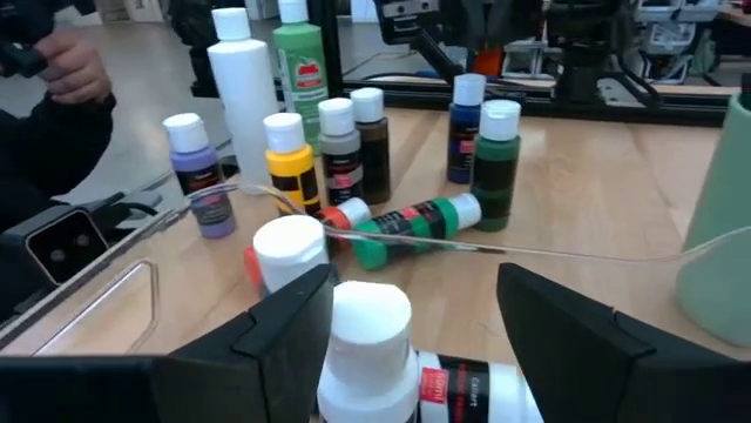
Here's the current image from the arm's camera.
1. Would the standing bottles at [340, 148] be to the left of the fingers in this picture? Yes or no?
yes
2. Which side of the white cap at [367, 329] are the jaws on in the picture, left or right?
right
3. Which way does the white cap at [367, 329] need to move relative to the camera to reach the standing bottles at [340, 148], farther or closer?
farther
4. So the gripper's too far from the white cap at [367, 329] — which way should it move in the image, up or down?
down
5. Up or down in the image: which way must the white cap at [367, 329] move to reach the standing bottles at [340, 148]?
up
